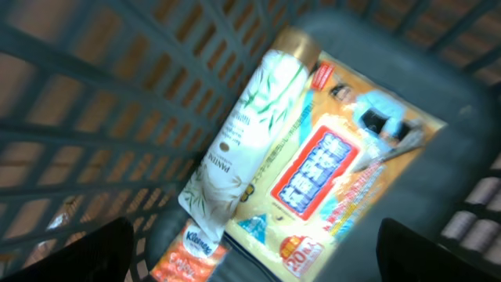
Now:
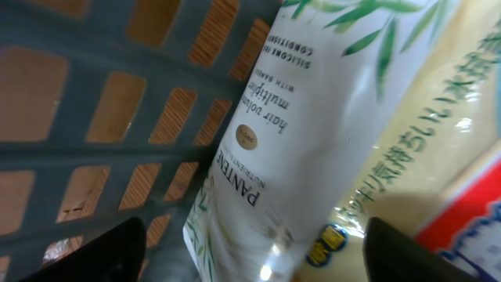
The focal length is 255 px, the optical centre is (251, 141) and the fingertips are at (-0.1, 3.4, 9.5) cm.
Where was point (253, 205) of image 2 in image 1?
[227, 172]
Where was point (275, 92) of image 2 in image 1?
[236, 131]
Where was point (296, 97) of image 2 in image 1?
[244, 134]
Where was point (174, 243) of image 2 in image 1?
[171, 206]
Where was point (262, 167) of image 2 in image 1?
[231, 157]
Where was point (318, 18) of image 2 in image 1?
[252, 110]
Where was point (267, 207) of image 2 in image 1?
[233, 172]
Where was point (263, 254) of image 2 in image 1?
[231, 190]
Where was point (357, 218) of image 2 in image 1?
[259, 180]
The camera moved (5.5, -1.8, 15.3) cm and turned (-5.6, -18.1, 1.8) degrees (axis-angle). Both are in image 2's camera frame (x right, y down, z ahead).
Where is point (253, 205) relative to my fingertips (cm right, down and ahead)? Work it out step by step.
In image 1: (227, 172)
Lens distortion: small
With the camera's turn undone = (227, 172) rotated by (5.6, 18.1, -1.8) degrees = (309, 147)
Parallax in y = 147 - 205 = -58 px
Pixels from centre = 147 - 141 = 6 px
Depth = (focal length * move down - pixels from centre * move ahead) / parallax = (255 * (-1.8) - 6 * 15.3) / (-58) = (-459 - 91.8) / (-58) = -550.8 / (-58) = 9.5 cm
Right of the camera = (x - centre x) * depth / focal length = (253 - 251) * 9.5 / 255 = 0.1 cm
Down from the camera = (y - centre y) * depth / focal length = (205 - 141) * 9.5 / 255 = 2.4 cm
Offset = (right, down, depth) - fingertips = (0.1, 2.4, 9.5) - (-0.1, 3.4, 9.5) = (0.2, -1.0, 0.0) cm
Between the fingers? yes
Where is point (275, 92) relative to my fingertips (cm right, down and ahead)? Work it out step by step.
In image 1: (236, 131)
Lens distortion: small
With the camera's turn undone = (236, 131) rotated by (5.6, 18.1, -1.8) degrees = (318, 104)
Parallax in x = 318 - 275 = 43 px
Pixels from centre = 318 - 251 = 67 px
Depth = (focal length * move right - pixels from centre * move ahead) / parallax = (255 * 5.5 - 67 * 15.3) / 43 = (1402.5 - 1025.1) / 43 = 377.4 / 43 = 8.8 cm
Right of the camera = (x - centre x) * depth / focal length = (275 - 251) * 8.8 / 255 = 0.8 cm
Down from the camera = (y - centre y) * depth / focal length = (92 - 141) * 8.8 / 255 = -1.7 cm
Offset = (right, down, depth) - fingertips = (0.8, -1.7, 8.8) - (-0.1, 3.4, 9.5) = (0.9, -5.1, -0.7) cm
Between the fingers? no
